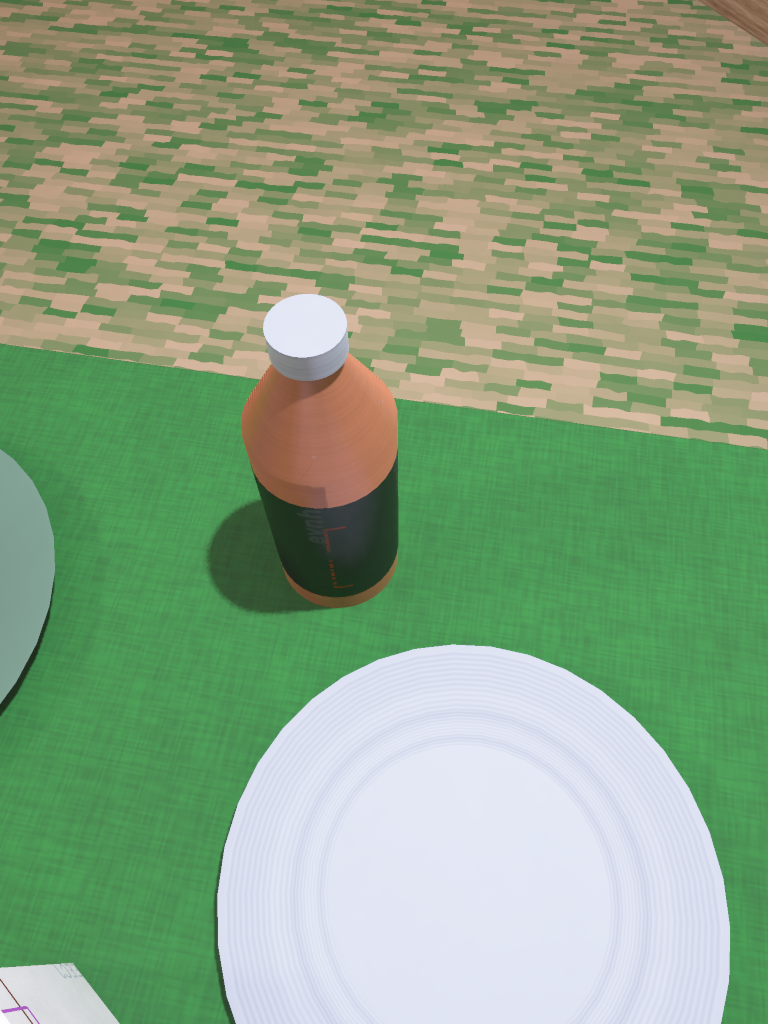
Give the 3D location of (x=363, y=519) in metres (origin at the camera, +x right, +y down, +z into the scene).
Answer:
(-0.009, 0.003, 0.346)

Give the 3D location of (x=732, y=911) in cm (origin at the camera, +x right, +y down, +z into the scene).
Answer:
(15.8, 18.1, 35.0)

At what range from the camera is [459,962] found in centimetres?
33.9

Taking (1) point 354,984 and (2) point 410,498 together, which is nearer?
(1) point 354,984

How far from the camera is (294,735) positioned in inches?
14.84

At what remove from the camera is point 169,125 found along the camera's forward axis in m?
2.11

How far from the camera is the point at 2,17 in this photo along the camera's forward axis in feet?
7.80

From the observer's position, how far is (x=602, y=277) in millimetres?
1807

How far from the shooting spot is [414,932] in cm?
34.5

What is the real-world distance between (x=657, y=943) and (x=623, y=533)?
20.6 centimetres

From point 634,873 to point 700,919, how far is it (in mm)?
31

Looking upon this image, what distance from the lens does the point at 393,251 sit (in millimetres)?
1860

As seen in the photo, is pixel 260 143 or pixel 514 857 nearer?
pixel 514 857

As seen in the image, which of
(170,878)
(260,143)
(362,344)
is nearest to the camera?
(170,878)

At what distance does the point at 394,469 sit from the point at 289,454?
0.186 feet

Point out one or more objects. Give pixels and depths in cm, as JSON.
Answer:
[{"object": "plate", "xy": [470, 858], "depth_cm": 35.9}]

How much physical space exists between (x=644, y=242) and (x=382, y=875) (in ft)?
5.97

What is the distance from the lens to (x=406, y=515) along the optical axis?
0.45 meters
